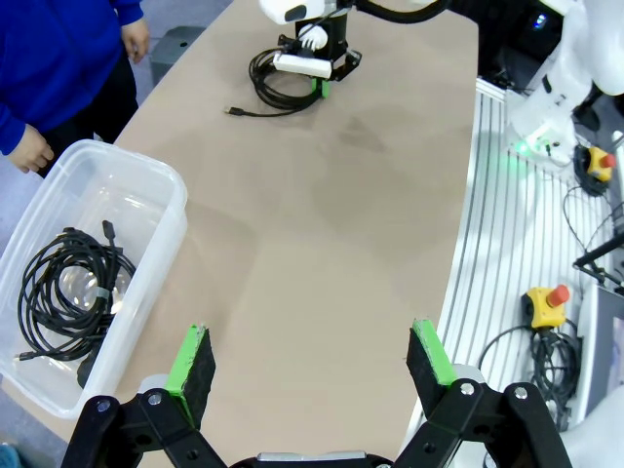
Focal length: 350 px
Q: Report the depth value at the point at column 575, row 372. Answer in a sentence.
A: The point at column 575, row 372 sits 57.8 cm from the camera.
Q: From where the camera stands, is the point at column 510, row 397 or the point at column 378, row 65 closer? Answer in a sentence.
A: Looking at the point at column 510, row 397 and the point at column 378, row 65, the camera sits closer to the point at column 510, row 397.
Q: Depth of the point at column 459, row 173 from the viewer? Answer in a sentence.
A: Looking through the camera, the point at column 459, row 173 is about 57.3 cm away.
